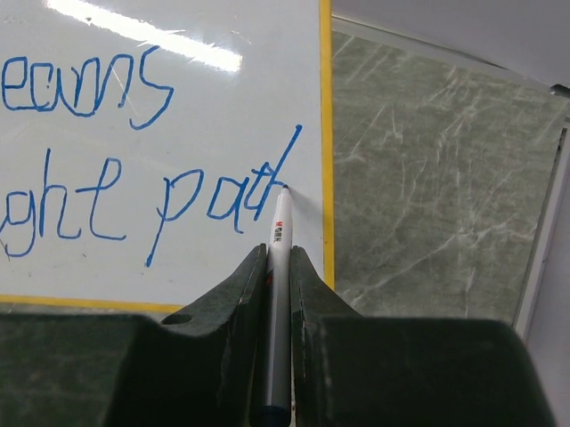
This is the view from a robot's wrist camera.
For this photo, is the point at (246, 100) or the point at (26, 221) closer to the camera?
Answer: point at (246, 100)
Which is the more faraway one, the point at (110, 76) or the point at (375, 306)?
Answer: point at (375, 306)
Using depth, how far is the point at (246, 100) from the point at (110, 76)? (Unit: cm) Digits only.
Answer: 8.0
